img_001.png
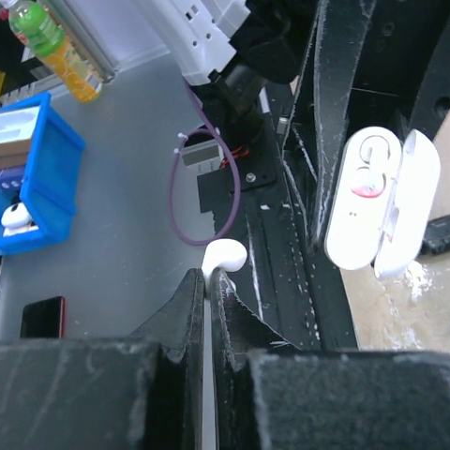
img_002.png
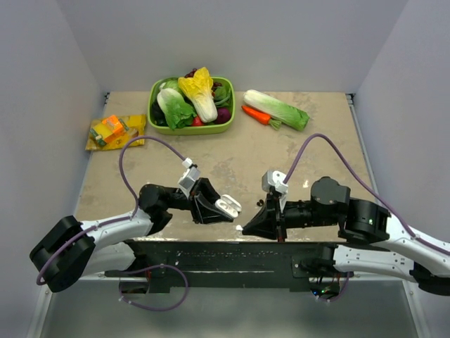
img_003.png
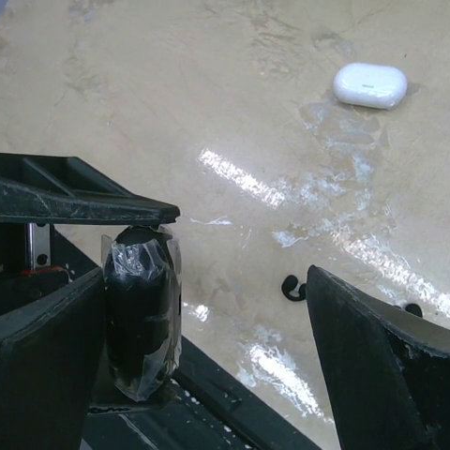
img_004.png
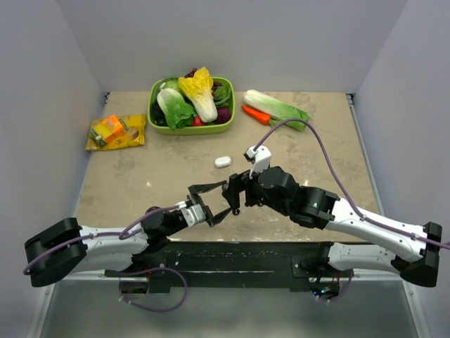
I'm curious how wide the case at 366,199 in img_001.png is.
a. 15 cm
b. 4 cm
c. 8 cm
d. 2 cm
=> b. 4 cm
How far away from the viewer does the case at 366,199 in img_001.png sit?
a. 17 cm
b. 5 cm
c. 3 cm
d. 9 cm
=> a. 17 cm
